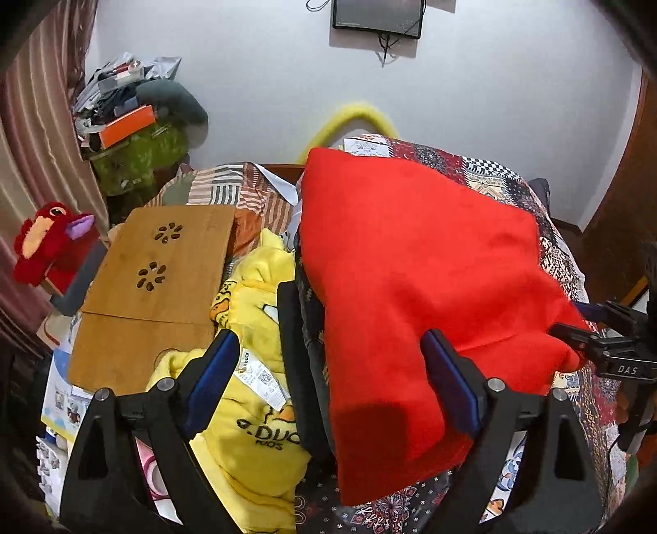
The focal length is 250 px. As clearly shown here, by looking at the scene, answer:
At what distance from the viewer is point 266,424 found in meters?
0.237

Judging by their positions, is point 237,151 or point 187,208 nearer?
point 187,208

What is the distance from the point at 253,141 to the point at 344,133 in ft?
1.716

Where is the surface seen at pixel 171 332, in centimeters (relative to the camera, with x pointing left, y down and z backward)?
(28.0, 12.2, -37.3)

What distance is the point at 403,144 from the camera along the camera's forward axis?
55.4 cm

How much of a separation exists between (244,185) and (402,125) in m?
0.933

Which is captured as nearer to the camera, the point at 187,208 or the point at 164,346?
the point at 164,346

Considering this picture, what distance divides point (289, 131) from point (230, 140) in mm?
359

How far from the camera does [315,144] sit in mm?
1293

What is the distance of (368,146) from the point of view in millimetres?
510

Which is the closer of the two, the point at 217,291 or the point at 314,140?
the point at 217,291

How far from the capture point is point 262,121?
118.9 centimetres

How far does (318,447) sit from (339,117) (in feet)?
4.421

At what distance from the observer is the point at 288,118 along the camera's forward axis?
1.181m

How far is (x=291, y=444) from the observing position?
0.233m

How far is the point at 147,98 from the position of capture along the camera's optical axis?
28.48 inches

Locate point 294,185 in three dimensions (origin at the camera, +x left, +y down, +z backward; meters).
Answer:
(0.114, -0.261, -0.798)

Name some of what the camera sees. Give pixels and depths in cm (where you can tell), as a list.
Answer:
- bright red garment [411, 262]
- wall screen [377, 19]
- dark patterned garment [311, 328]
- patchwork bedspread [492, 176]: 61.0 cm
